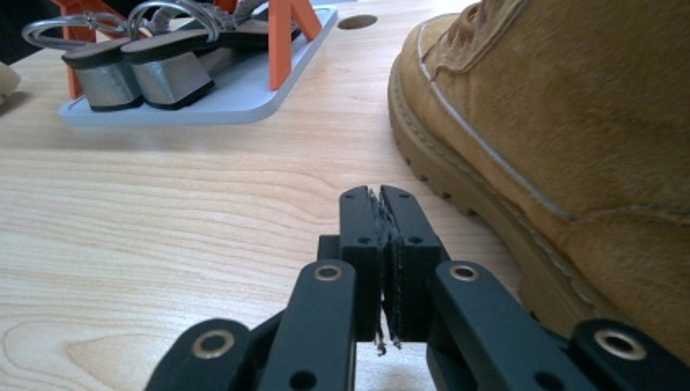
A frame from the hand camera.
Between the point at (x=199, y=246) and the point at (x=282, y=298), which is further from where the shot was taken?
The point at (x=199, y=246).
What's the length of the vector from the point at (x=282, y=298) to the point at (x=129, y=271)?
Roughly 9.7 cm.
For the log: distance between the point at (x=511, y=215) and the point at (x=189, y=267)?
Roughly 16.4 cm.
